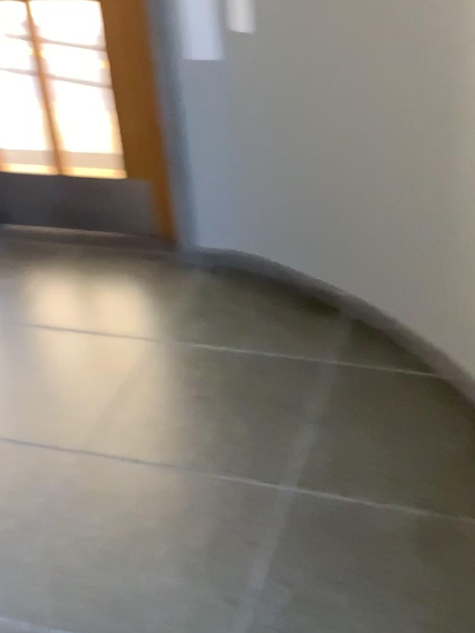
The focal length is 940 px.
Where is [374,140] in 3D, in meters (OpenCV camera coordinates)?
(0.49, -0.63, 3.34)

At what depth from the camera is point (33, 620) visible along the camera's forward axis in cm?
275

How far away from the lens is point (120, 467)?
10.6ft

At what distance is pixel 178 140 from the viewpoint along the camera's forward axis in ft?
13.2

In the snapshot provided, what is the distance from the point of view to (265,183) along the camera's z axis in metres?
3.94

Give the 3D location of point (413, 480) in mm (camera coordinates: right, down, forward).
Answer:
(559, 519, 3083)

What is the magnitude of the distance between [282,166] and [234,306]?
63 cm

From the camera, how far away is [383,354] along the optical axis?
3.65 metres

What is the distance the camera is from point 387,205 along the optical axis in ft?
11.3

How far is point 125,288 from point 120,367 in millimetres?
578

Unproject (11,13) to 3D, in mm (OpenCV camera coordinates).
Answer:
(-1022, -1370, 4105)

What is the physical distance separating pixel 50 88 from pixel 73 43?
26cm

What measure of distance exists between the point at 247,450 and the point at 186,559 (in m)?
0.50

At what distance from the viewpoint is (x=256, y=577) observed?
2.81 metres

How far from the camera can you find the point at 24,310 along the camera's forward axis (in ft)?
13.4

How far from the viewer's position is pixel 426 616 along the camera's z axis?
8.74 ft
